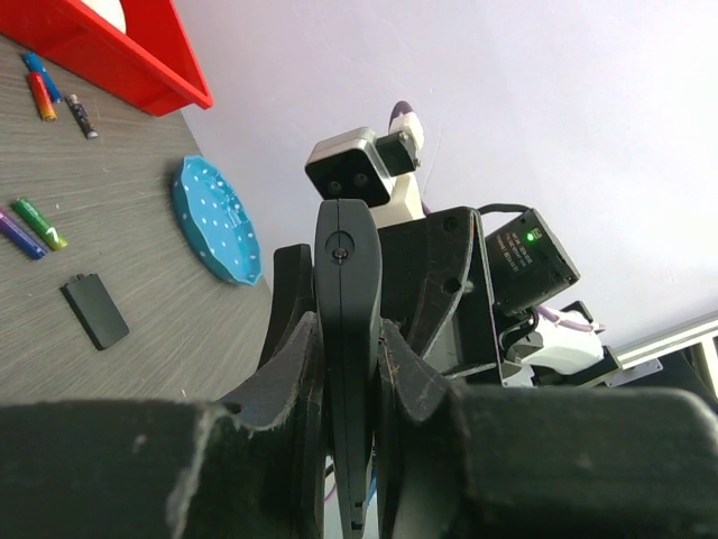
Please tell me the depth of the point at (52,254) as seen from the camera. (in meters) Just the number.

0.327

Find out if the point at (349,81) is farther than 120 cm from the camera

nope

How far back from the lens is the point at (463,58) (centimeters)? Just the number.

70.4

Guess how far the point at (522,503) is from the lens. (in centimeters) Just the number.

3.0

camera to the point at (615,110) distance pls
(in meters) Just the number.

0.717

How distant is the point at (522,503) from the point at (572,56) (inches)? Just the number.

32.6

